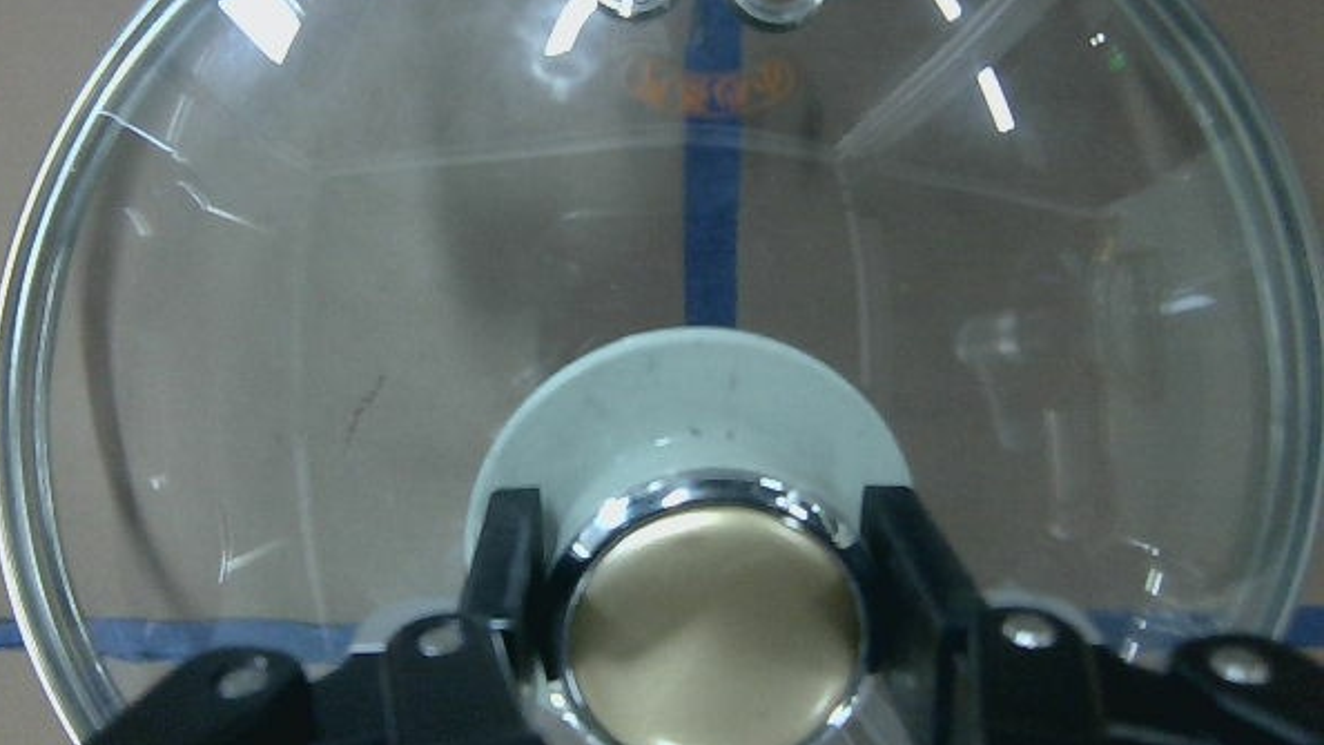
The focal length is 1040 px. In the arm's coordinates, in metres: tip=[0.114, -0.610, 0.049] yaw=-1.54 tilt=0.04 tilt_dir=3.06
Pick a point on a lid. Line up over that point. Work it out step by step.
Lid: at (346, 213)
Where the gripper would land: (703, 550)
Offset right in the picture ≈ -0.065 m
Offset up in the picture ≈ 0.045 m
Picture right, in the arm's axes = (cos(yaw), sin(yaw)) = (cos(-1.54), sin(-1.54)) = (0.031, -1.000)
Picture up, in the arm's axes = (-sin(yaw), cos(yaw)) = (1.000, 0.031)
Move = offset right × picture right + offset up × picture up = -0.065 × (0.031, -1.000) + 0.045 × (1.000, 0.031) = (0.043, 0.066) m
Goal = tip + move = (0.114, -0.610) + (0.043, 0.066) = (0.157, -0.544) m
Distance to move = √(0.043² + 0.066²) = 0.079 m
Lined up before moving (within 0.02 m)? 0.079 ≥ 0.02, so no
